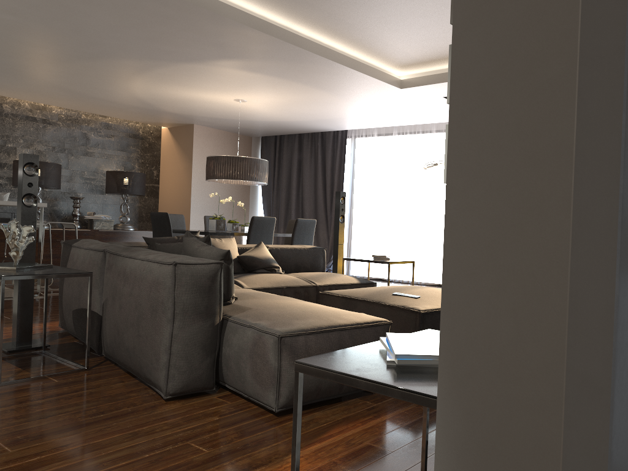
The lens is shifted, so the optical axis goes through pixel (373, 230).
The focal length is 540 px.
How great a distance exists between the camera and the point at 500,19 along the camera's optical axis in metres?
0.72

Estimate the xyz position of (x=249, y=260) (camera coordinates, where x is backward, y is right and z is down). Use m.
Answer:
(-4.64, -1.06, 0.26)

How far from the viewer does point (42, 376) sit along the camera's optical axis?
2.89 metres

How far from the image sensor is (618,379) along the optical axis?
1.11 ft

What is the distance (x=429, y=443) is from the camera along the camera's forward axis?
2.23 metres

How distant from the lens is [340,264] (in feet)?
19.5

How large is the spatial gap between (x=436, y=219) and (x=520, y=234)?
7935 millimetres

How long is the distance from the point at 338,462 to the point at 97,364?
1928 mm

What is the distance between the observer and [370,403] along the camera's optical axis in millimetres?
2703

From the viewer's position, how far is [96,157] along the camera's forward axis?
8.72 m

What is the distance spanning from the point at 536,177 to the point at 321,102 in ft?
21.7

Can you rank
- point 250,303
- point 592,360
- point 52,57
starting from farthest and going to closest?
1. point 52,57
2. point 250,303
3. point 592,360

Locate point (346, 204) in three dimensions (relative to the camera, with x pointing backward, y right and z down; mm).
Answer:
(-9455, -464, -449)

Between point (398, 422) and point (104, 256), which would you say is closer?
point (398, 422)

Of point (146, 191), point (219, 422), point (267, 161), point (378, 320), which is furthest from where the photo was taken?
point (146, 191)

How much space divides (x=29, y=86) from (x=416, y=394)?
24.9 feet

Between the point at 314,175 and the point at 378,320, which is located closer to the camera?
the point at 378,320

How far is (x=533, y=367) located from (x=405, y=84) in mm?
5815

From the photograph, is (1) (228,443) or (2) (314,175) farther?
(2) (314,175)

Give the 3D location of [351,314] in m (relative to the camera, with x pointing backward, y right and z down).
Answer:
(-2.95, -0.12, 0.46)

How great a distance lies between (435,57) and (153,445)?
4653 mm

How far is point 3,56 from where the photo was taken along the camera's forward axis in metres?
5.58

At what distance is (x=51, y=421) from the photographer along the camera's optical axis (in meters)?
2.30
